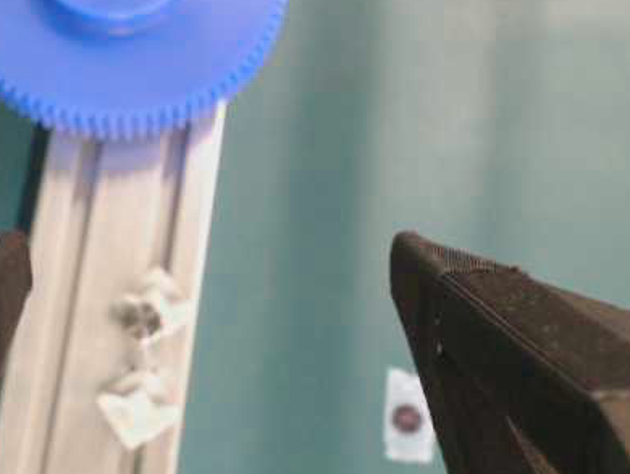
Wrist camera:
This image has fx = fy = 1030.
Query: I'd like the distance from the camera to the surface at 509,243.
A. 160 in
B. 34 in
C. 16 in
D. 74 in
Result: C
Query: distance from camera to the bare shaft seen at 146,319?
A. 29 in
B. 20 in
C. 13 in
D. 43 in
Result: C
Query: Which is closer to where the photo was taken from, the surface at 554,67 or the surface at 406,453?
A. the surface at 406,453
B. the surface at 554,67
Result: A
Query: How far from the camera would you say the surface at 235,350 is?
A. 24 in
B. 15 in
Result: B
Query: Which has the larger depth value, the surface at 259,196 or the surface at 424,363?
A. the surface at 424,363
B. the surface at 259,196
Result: B
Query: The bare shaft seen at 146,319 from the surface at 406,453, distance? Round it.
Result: 4 in
